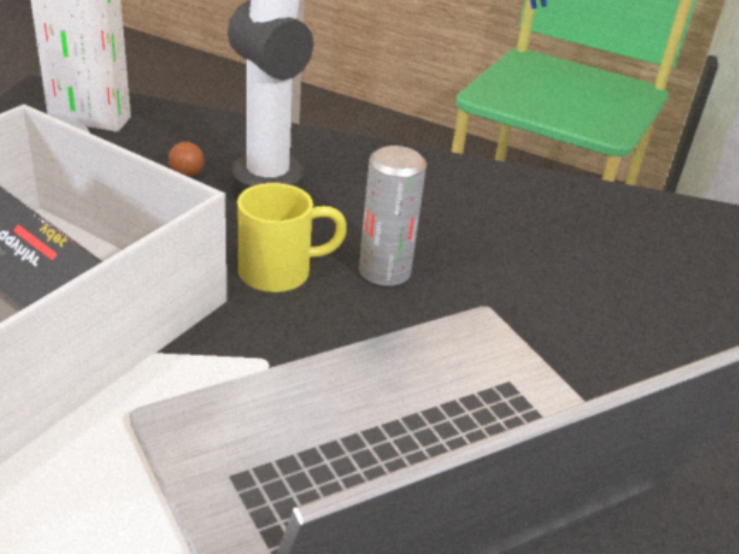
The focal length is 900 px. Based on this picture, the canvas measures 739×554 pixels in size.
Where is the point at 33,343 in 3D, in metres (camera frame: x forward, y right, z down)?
(0.660, -0.249, 0.049)

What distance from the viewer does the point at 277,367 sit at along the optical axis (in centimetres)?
77.8

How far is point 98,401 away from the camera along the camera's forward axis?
74.3 centimetres

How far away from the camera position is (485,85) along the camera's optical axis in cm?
228.6

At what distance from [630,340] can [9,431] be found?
563mm

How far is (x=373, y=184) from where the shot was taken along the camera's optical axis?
84.6 cm

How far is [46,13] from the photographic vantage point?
1046 millimetres

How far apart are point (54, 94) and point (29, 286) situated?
442 mm

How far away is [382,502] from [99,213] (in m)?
0.59

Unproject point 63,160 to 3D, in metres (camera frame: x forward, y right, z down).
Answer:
(0.900, -0.306, -0.116)

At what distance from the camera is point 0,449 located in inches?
26.49

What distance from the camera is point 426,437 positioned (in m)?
0.72

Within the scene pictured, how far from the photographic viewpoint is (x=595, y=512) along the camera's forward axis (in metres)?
0.69
